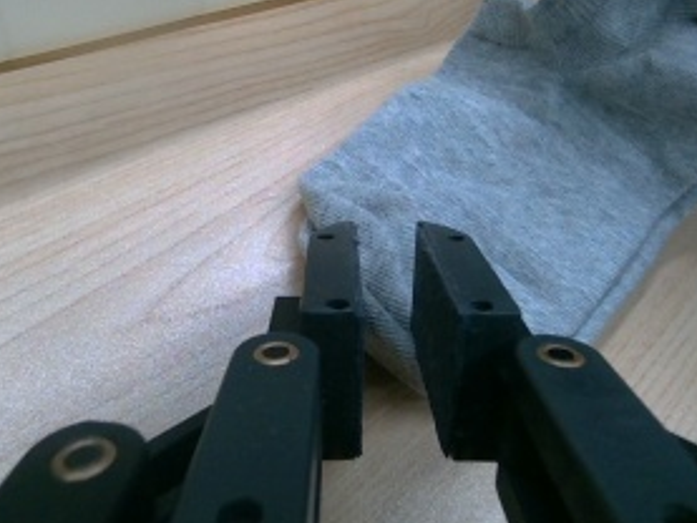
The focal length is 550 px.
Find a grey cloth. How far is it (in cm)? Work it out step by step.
Pixel: (612, 89)
Endpoints: (459, 40), (661, 244)
Apparent size = sqrt((661 - 459)^2 + (244 - 40)^2) = 287 px
True size ≈ 8.7 cm
Distance = focal length * true size / apparent size = 550 * 8.7 / 287 = 16.7 cm
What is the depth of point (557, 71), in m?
0.163
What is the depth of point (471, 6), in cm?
22.7
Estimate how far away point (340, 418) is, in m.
0.078
